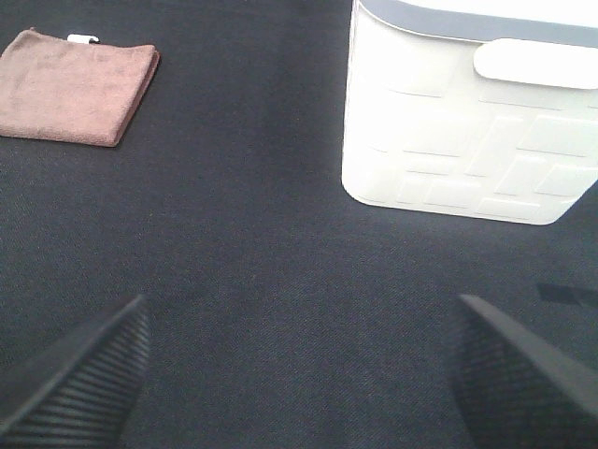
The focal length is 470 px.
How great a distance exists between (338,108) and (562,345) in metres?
0.316

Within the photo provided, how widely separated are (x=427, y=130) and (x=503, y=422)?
11.54 inches

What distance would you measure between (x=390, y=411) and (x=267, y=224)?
18.3 centimetres

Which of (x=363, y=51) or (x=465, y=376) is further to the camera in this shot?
(x=363, y=51)

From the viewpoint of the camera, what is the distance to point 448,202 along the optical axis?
16.76 inches

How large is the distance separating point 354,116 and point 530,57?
13.7 cm

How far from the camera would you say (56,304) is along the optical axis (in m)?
0.366

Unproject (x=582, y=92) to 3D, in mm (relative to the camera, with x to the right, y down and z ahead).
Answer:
(190, -78, 317)

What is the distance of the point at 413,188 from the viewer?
16.35 inches

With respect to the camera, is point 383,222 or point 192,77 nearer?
point 383,222

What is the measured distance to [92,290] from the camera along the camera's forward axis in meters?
0.375

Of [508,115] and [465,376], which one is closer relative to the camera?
[465,376]

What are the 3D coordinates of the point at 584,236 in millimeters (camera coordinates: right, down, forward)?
(265, 26, 438)

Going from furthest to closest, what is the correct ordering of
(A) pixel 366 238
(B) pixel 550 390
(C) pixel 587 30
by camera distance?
(A) pixel 366 238, (C) pixel 587 30, (B) pixel 550 390

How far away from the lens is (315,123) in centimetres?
51.1

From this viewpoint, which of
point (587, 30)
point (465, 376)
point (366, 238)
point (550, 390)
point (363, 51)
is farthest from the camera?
point (366, 238)

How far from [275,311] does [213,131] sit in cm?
21.6

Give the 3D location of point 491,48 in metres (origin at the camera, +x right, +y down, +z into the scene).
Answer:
(0.121, -0.101, 0.296)

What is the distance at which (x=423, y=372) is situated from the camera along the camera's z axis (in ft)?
1.149

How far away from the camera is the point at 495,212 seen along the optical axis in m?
0.431

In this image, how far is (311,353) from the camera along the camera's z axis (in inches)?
13.95

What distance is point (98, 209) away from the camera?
0.425 metres

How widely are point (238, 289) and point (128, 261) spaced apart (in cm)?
9.7
